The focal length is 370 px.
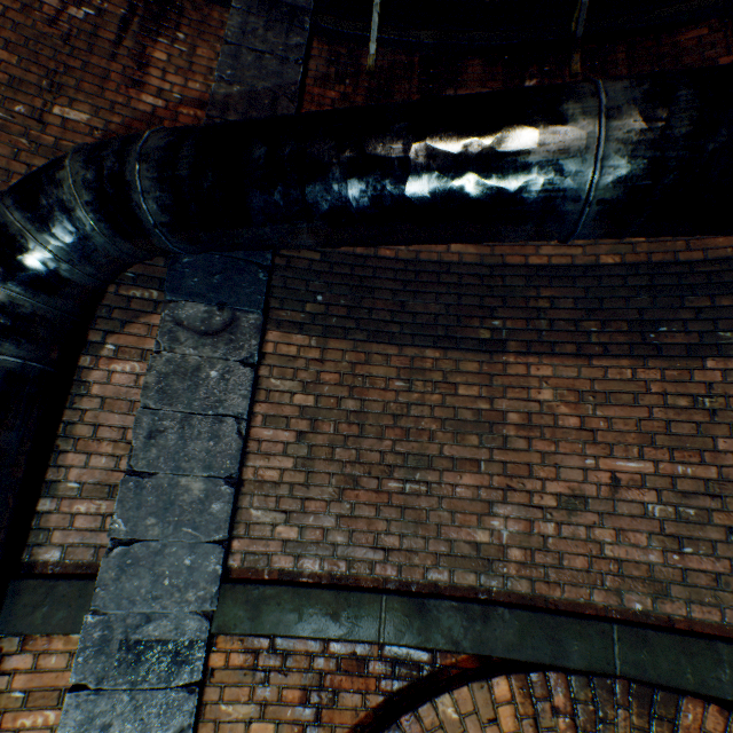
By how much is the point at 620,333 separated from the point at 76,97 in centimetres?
447

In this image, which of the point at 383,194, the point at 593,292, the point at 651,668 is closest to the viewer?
the point at 383,194

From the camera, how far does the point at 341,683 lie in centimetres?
232

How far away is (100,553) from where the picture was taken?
7.47ft

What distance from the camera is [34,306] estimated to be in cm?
196

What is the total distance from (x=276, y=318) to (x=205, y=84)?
2.20 metres

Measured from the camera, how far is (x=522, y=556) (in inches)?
96.6

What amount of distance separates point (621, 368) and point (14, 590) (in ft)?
13.3

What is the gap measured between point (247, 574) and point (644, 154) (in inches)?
118

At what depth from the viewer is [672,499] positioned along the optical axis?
2381mm

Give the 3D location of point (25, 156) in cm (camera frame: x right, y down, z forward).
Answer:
(-241, -149, 259)

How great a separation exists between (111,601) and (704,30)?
242 inches

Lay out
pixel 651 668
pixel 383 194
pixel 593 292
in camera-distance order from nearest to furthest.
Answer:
pixel 383 194 → pixel 651 668 → pixel 593 292

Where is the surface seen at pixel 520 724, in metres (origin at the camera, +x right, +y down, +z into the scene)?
(0.90, 2.08, 2.13)

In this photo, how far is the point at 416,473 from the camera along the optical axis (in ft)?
8.63

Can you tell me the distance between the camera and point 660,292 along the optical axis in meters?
2.72

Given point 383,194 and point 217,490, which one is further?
point 217,490

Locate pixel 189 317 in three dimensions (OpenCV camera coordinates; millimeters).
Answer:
(-1216, -335, 2520)

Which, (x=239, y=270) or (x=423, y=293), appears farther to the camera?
(x=423, y=293)

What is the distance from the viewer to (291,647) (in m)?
2.35

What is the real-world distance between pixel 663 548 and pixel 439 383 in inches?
68.7

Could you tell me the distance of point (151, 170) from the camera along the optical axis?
1.74m

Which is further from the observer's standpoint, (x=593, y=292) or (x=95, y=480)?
(x=593, y=292)
